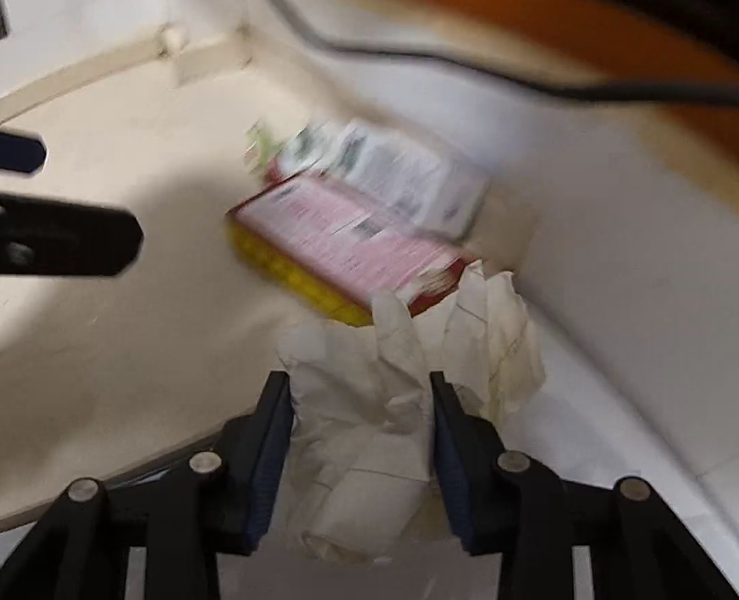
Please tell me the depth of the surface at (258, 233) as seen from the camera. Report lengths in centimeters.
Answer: It's 20.7 centimeters away.
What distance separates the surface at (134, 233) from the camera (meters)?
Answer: I'd say 0.094 meters.
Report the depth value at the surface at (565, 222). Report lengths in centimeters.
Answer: Depth: 18.4 centimeters.
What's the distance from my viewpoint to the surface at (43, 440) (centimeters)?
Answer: Its depth is about 14.8 centimeters.
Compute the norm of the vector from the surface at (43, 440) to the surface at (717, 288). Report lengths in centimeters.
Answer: It's about 30.1 centimeters.
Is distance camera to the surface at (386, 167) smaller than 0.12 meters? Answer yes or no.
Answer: No.
